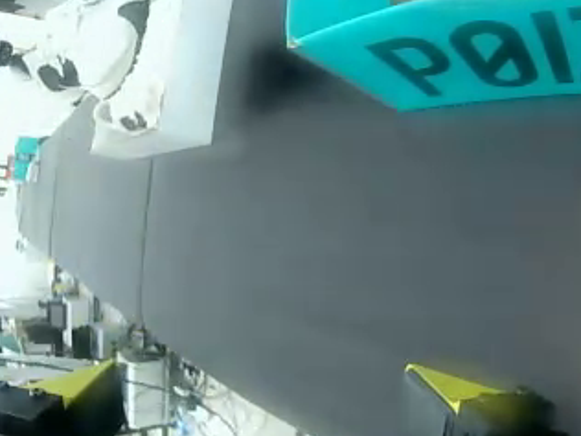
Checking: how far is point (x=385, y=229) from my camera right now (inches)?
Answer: Around 14.8 inches.
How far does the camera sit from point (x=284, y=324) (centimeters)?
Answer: 46.5 centimeters.
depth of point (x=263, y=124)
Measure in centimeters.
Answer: It's roughly 52.4 centimeters from the lens.
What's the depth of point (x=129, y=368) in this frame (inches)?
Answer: Its depth is about 73.7 inches.
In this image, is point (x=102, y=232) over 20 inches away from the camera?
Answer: yes
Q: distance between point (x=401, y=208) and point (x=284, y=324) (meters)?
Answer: ~0.207 meters
